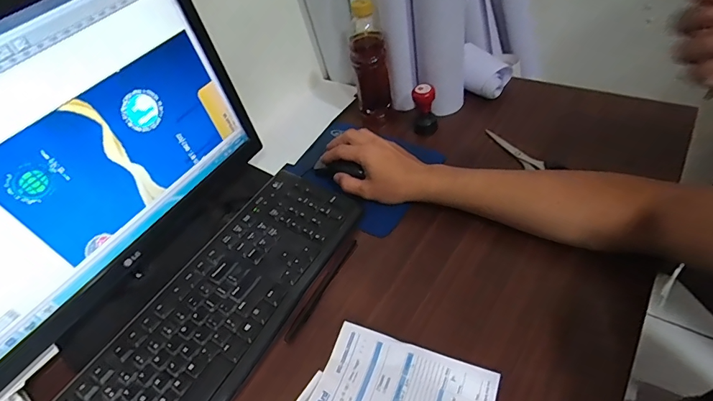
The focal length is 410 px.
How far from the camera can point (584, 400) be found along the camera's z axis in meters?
0.386

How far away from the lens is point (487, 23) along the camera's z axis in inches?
32.92

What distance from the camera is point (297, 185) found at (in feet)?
1.891

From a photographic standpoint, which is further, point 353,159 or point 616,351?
point 353,159

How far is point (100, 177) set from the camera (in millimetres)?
414

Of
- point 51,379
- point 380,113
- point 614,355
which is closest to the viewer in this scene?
point 614,355

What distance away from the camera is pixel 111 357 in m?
0.441

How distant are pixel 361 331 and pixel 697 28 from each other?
381mm

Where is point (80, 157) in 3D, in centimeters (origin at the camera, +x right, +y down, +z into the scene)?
(-26.4, -4.2, 39.4)

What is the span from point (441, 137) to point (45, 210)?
0.508m

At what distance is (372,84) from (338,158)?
15.2 cm

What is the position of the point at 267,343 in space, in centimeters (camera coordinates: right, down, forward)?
(-9.6, 15.4, 44.2)

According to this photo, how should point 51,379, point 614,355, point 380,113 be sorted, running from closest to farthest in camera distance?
point 614,355 < point 51,379 < point 380,113

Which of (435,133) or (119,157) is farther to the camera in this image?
(435,133)

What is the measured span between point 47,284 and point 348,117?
18.43 inches

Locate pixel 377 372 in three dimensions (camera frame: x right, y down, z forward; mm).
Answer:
(21, 172, 411)

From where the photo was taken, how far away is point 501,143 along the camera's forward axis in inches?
23.72

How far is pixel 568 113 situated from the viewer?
61.3 cm

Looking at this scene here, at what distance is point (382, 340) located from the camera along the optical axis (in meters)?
0.427

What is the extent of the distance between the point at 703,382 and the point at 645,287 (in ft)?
3.164

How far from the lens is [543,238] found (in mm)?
476

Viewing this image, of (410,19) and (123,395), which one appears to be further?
(410,19)

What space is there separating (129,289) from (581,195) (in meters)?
0.555
